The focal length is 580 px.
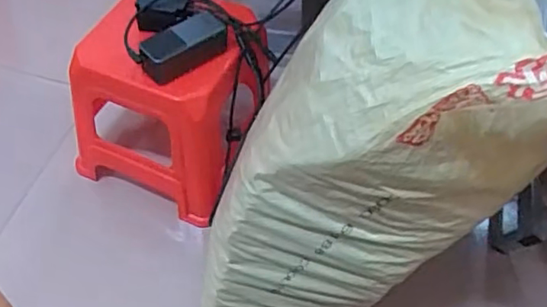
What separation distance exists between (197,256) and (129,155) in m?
0.208

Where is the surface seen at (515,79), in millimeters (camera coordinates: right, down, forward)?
(157, -48, 410)

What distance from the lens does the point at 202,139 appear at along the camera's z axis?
86.8cm

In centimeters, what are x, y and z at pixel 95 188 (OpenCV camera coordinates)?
(-33.7, 6.6, 105.5)

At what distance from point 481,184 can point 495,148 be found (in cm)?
3.8

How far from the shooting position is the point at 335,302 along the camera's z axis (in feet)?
2.463

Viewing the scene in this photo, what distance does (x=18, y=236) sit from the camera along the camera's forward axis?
40.55 inches

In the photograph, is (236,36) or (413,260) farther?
(236,36)

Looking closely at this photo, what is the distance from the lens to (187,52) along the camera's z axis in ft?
2.732

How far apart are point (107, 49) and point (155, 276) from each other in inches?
15.66

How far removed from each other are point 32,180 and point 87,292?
26.5 centimetres

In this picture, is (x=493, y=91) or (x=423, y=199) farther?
(x=423, y=199)

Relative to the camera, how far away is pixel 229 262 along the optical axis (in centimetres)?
73.5

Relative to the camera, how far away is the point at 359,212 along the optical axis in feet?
1.937

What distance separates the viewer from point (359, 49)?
52.0 cm

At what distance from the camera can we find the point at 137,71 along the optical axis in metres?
0.811

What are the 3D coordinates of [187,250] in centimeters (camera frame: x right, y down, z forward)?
(-14.8, 16.7, 97.5)

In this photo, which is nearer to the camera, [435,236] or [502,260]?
[435,236]

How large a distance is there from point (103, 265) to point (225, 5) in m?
0.498

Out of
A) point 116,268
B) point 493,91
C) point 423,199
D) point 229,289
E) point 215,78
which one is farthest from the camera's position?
point 116,268

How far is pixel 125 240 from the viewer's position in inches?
39.77

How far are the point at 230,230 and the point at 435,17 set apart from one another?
34.2 centimetres

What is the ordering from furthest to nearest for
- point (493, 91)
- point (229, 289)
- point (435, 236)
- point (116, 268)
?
point (116, 268)
point (229, 289)
point (435, 236)
point (493, 91)
